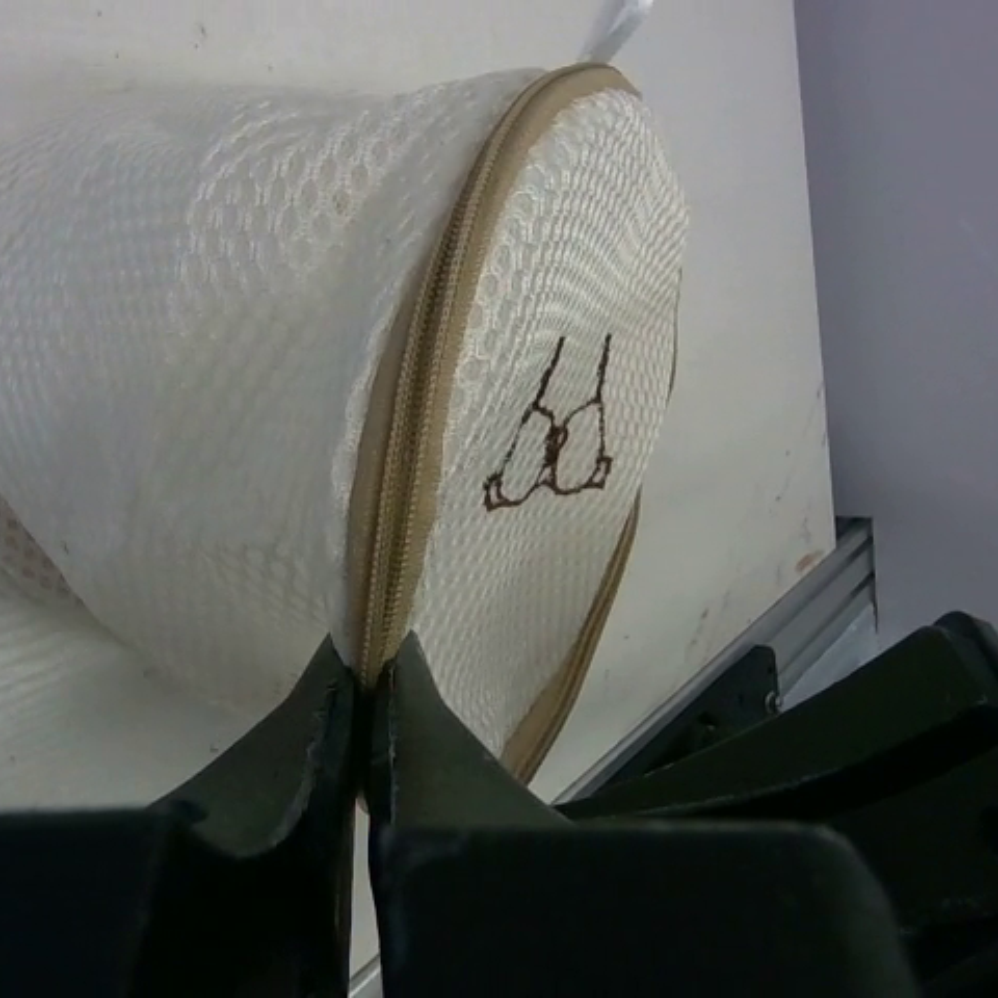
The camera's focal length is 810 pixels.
Is the fingertip distance to the laundry bag at column 277, row 369 shorter than 8 cm?
(1) Yes
(2) No
=> 1
